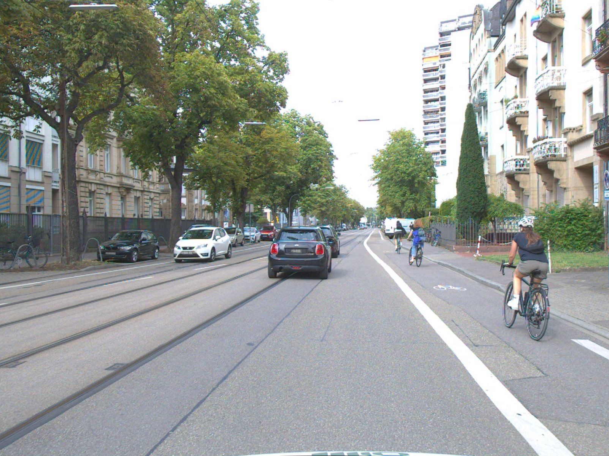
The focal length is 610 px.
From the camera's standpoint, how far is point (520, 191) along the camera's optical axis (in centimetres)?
4095

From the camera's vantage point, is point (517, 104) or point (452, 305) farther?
point (517, 104)

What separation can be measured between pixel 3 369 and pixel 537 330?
6657 millimetres

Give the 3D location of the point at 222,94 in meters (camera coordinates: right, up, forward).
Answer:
(-4.18, 6.54, 31.69)

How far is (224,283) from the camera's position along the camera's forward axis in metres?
15.9

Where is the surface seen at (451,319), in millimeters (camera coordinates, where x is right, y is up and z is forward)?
(2439, -1448, 10105)

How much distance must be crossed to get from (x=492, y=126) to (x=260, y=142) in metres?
19.5

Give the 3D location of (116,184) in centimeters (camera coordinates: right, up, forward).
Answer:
(-1580, 351, 5235)

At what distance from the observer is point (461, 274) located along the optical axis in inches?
754

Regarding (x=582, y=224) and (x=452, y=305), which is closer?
(x=452, y=305)

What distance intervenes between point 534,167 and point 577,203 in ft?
40.7

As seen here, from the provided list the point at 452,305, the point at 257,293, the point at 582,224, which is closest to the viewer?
the point at 452,305

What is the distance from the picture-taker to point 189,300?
12.4 m

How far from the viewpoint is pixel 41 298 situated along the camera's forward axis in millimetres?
13073

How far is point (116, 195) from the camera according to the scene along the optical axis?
5271 centimetres

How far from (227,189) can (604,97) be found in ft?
106

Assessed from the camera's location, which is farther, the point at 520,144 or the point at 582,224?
the point at 520,144

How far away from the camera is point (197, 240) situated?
2679 cm

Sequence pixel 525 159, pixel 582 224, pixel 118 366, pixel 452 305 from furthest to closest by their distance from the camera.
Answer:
pixel 525 159, pixel 582 224, pixel 452 305, pixel 118 366

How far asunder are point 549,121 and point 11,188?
31723 millimetres

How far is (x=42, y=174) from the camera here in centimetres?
4147

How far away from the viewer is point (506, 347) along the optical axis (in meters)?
7.89

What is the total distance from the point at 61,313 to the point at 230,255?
1857 cm
